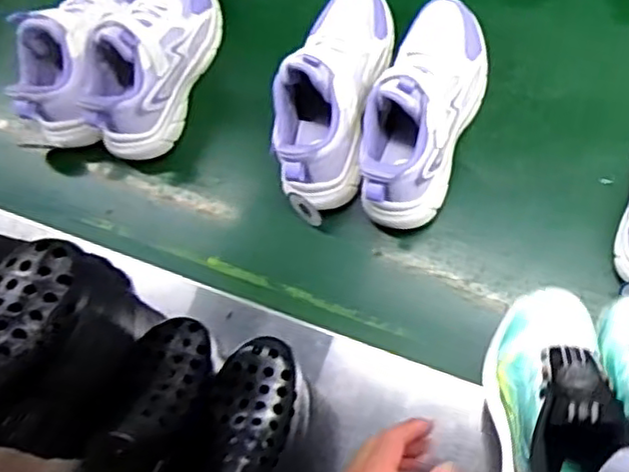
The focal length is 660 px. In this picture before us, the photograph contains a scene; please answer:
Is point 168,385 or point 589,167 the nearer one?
point 168,385

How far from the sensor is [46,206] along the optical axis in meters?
0.82

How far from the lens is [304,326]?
26.99 inches

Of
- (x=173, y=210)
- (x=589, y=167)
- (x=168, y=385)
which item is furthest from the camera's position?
(x=173, y=210)

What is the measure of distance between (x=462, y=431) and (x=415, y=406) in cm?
5.3

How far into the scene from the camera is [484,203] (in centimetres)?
69.2

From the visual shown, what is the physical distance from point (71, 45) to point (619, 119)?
611 millimetres

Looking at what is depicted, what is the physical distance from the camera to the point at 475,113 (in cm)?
71.5

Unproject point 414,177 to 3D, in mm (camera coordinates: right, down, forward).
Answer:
(103, -58, 646)

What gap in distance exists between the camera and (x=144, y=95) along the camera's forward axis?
76.4 centimetres

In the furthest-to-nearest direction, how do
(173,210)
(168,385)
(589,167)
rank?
(173,210) > (589,167) > (168,385)

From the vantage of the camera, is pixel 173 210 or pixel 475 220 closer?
pixel 475 220

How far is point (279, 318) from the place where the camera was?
689 mm

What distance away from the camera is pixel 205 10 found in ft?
2.74

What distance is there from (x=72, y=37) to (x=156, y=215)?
0.21 m

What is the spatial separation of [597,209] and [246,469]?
425 millimetres

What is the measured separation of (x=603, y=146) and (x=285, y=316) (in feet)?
1.28

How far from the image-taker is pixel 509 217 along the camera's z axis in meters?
0.68

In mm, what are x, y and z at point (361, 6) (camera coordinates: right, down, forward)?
(58, -264, 750)

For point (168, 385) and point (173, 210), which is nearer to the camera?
point (168, 385)

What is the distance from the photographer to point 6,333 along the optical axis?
0.49 meters

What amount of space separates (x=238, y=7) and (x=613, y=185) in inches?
20.35

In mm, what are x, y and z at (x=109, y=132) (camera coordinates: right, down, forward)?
(-215, -116, 785)
